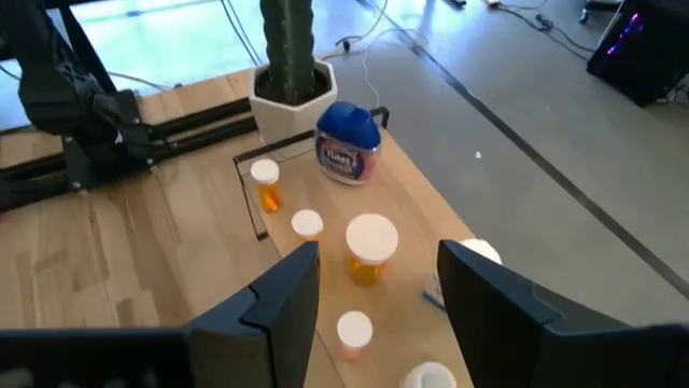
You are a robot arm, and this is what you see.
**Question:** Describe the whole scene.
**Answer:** Two dark gripper fingers reach over a wooden table holding several white-capped bottles, some of them orange, and a Tums bottle with a blue cap. A cactus in a white pot stands at the back of the table, with black robotic equipment to the left. Beyond the table is a grey floor with cables and a dark case with colored lights.

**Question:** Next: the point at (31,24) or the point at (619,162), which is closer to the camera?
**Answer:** the point at (31,24)

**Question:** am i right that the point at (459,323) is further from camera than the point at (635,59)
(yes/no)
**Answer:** no

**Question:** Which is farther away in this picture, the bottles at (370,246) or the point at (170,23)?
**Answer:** the point at (170,23)

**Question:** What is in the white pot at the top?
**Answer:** A green cactus.

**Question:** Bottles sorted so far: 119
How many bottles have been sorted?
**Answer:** So far, 119 bottles have been sorted.

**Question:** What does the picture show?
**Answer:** A robot gripper's view of a wooden table with white-capped pill bottles, a Tums bottle and a potted cactus.

